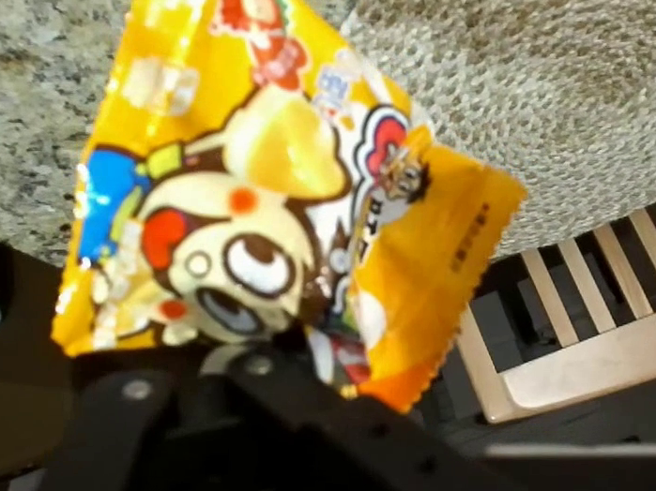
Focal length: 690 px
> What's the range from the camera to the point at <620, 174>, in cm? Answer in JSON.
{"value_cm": 51.3}
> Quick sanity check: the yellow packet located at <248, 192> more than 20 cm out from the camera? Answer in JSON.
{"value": false}
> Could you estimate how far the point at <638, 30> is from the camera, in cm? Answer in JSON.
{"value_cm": 36.7}
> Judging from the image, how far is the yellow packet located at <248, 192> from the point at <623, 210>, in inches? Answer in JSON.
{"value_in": 20.2}
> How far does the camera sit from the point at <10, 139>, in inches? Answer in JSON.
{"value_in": 13.4}
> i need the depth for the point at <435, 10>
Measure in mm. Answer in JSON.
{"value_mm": 321}
